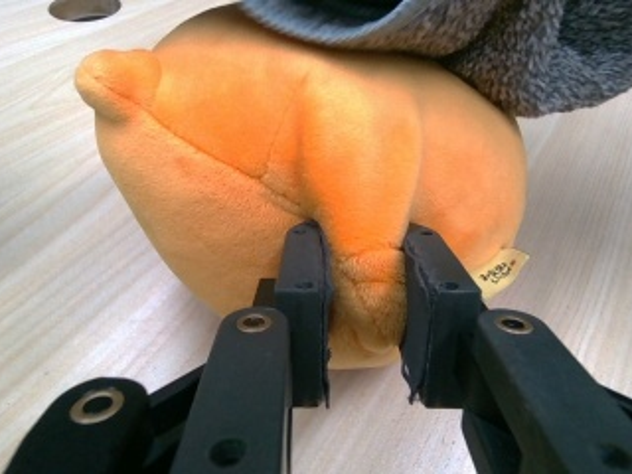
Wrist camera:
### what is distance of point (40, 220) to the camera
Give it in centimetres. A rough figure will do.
around 19 centimetres

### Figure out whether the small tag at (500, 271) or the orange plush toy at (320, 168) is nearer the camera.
the orange plush toy

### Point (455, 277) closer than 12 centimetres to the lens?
yes

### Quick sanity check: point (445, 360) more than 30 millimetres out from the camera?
yes

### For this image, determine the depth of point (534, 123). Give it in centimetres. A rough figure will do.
around 26 centimetres

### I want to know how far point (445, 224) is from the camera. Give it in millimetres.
around 101 millimetres

